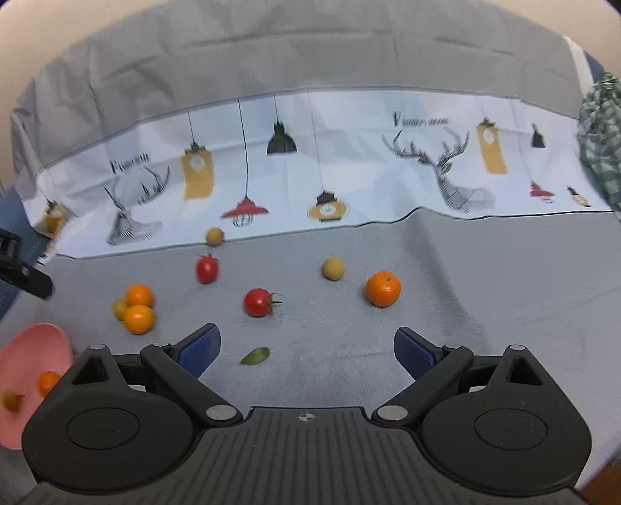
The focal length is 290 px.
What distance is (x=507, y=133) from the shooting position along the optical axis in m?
0.496

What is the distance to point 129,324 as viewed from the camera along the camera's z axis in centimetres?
29.8

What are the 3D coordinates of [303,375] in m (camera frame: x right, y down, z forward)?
(-0.004, 0.109, 0.261)

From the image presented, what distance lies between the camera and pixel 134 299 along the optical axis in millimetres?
323

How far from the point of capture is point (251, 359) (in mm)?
278

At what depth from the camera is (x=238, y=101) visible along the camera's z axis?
484mm

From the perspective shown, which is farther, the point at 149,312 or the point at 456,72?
the point at 456,72

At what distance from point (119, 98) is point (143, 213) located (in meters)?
0.253

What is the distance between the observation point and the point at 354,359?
26.8cm

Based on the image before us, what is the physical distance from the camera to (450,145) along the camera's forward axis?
19.95 inches

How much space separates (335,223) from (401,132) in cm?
27.2

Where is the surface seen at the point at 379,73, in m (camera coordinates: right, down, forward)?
(0.144, -0.377, 0.486)

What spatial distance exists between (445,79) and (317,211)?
422 mm

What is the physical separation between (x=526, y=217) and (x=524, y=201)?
6.2 cm

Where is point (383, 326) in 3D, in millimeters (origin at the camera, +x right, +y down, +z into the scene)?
(80, 70, 294)

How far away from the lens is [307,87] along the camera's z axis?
1.618ft

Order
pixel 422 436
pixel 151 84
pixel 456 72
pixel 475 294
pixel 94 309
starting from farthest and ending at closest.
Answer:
pixel 456 72
pixel 151 84
pixel 94 309
pixel 475 294
pixel 422 436

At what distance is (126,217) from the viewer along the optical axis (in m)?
0.490

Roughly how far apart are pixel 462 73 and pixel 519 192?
0.290m

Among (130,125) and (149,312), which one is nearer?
(149,312)

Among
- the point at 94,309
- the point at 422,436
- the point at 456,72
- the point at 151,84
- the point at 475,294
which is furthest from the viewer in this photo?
the point at 456,72

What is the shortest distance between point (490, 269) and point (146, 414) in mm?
392

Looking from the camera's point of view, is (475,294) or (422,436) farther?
(475,294)
